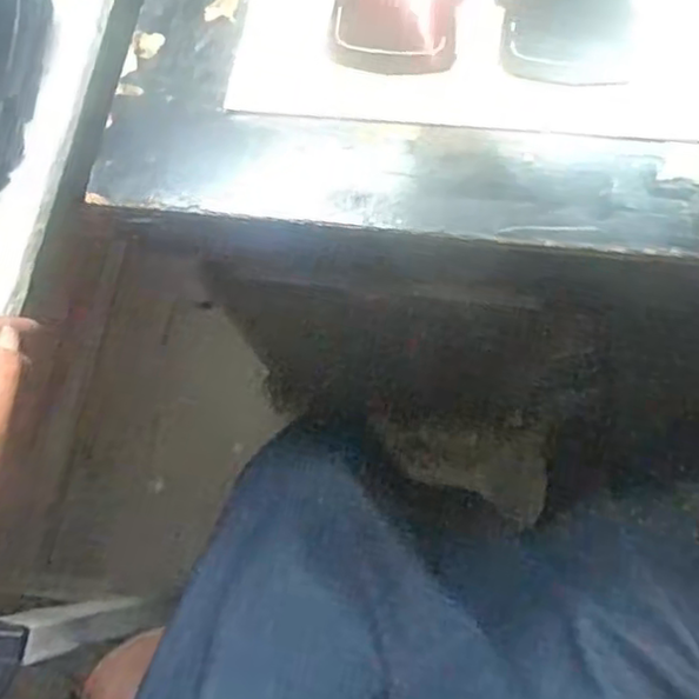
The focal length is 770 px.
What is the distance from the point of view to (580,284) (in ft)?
2.261

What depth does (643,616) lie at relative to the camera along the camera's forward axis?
59.5 centimetres

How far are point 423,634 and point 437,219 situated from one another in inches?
11.80

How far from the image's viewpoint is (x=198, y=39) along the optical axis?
49.8 cm

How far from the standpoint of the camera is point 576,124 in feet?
1.521

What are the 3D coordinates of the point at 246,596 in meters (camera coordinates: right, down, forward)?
(-0.073, 0.164, 0.605)

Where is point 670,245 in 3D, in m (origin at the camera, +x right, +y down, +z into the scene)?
(0.186, -0.064, 0.439)

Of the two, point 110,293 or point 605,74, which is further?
point 110,293

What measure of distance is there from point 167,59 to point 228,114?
0.067m

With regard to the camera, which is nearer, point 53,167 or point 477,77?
point 477,77

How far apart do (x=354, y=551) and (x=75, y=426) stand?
2.182ft

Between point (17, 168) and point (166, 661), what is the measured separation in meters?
0.348

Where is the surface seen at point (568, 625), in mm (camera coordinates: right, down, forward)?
(155, 182, 596)

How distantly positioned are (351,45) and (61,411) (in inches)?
32.57

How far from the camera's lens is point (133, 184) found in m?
0.472

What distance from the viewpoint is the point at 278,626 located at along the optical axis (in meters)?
0.589

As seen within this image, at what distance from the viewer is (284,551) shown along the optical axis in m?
0.631

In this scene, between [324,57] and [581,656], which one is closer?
[324,57]

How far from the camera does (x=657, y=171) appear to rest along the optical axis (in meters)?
0.450

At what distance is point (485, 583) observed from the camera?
2.049 ft

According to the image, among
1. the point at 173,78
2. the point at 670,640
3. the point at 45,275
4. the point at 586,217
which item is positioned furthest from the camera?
the point at 45,275

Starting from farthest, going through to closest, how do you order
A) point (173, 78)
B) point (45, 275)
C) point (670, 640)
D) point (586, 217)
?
1. point (45, 275)
2. point (670, 640)
3. point (173, 78)
4. point (586, 217)

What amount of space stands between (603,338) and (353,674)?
33.2 cm
